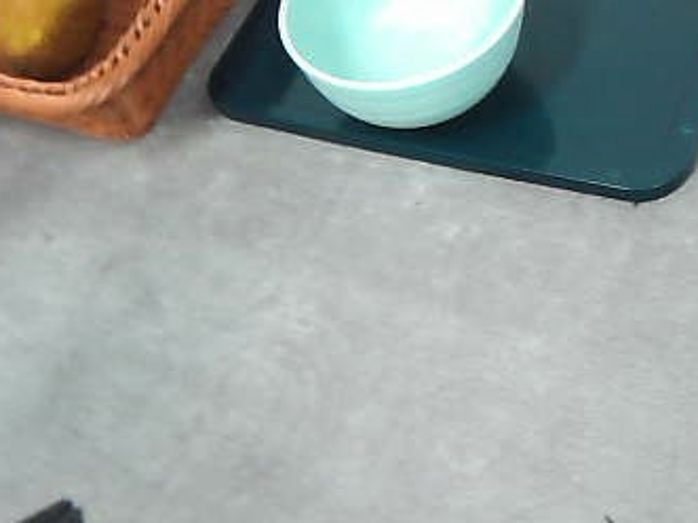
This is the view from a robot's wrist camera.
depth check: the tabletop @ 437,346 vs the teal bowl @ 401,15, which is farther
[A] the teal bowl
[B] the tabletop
[A]
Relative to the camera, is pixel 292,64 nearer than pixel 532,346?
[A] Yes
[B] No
[B]
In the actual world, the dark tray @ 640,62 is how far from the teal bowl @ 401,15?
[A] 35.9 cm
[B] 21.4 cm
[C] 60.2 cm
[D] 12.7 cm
[D]
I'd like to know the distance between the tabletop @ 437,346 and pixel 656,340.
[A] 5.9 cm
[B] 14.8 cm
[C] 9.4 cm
[C]
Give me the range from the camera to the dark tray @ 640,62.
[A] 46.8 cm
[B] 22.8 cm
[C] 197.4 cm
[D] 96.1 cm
[A]
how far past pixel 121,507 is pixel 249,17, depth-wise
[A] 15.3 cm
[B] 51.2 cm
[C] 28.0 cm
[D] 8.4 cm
[A]
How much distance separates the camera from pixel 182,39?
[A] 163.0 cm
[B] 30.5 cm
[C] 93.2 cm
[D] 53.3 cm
[D]
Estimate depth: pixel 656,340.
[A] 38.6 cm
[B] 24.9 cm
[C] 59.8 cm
[A]
